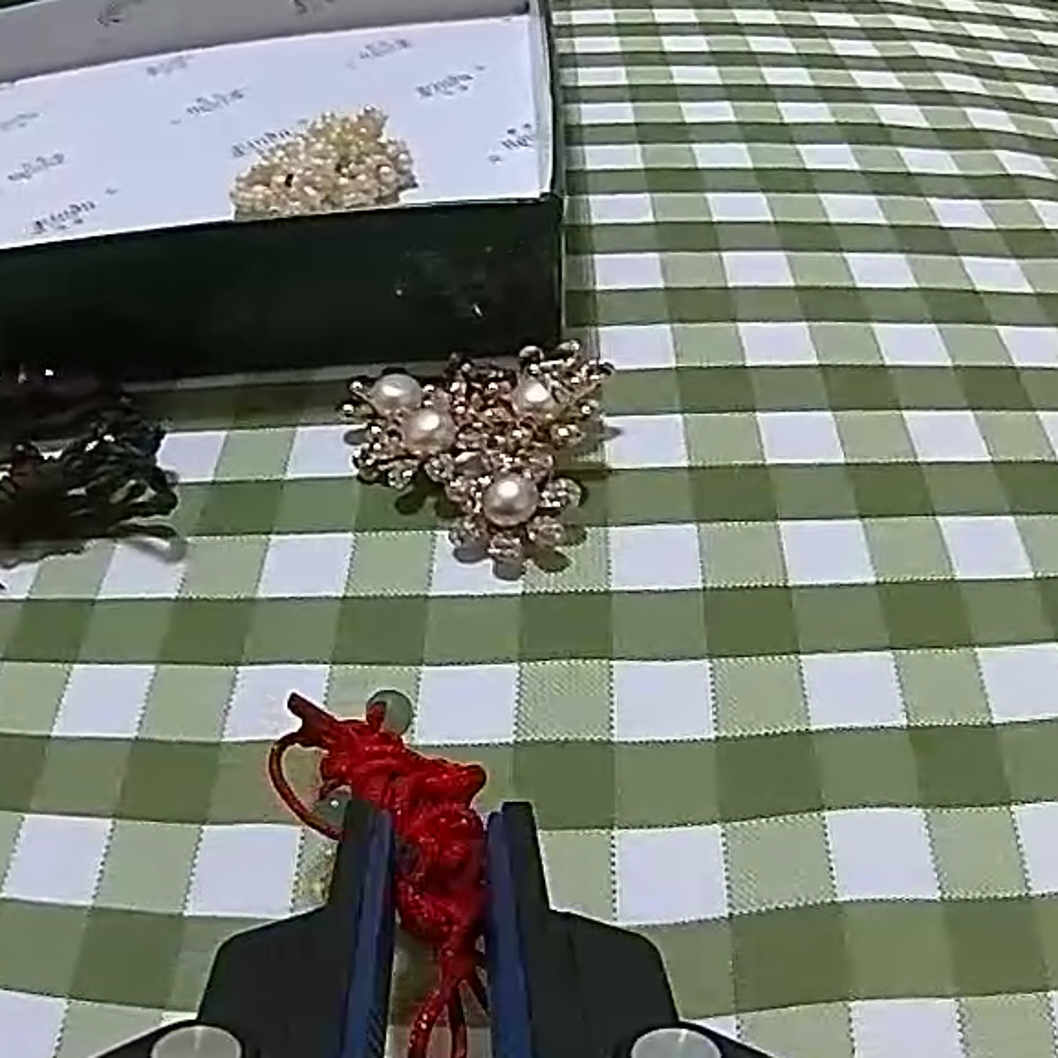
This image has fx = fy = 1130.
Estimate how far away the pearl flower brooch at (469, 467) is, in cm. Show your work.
Physical size ≈ 3.8 cm
Endpoints: (372, 483), (591, 448)
Size in the image = √((591 − 372)² + (483 − 448)²) = 222 px
Distance from the camera = focal length × physical size / size in the image = 1130 × 3.8 / 222 = 19.3 cm
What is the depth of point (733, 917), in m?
0.138
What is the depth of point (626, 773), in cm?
15.5
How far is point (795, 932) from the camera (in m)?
0.135
